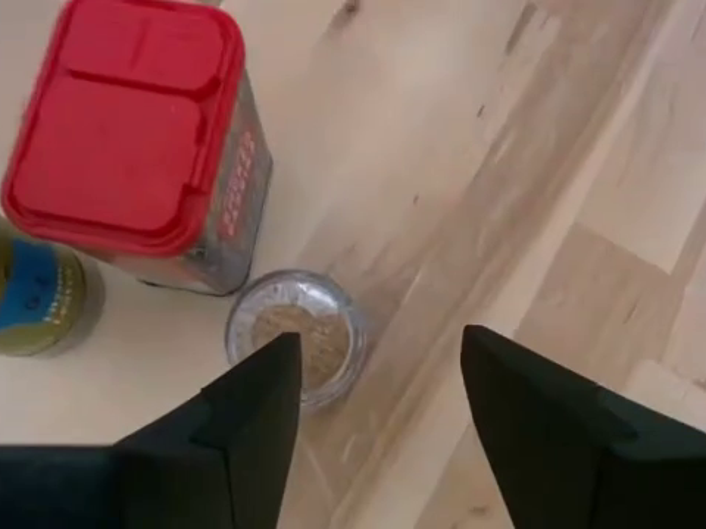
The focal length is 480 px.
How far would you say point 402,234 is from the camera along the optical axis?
193 mm

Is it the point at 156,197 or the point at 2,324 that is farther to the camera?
the point at 2,324

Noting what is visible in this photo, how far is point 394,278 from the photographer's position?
18.9cm

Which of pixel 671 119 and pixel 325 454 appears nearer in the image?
pixel 325 454

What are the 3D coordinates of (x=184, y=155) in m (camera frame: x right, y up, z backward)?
(-0.039, 0.025, -0.109)

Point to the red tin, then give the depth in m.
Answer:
[133,140], 0.108 m

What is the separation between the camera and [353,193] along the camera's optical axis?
0.639ft

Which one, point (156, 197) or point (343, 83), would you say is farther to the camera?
point (343, 83)

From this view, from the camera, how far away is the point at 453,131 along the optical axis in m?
0.20

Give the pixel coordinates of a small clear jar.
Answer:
(325,341)

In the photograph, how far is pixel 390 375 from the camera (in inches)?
7.16

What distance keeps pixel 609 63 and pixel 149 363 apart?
231 millimetres

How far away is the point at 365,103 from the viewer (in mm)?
203

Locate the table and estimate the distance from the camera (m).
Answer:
(567, 191), 0.200 m

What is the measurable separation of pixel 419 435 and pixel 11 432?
0.499 feet

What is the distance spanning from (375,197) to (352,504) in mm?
117

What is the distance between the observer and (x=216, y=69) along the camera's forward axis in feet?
0.37

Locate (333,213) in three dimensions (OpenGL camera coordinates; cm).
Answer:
(-0.8, 2.0, -19.3)

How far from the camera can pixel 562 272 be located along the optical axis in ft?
0.64

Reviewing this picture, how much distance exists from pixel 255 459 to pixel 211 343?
0.12 meters
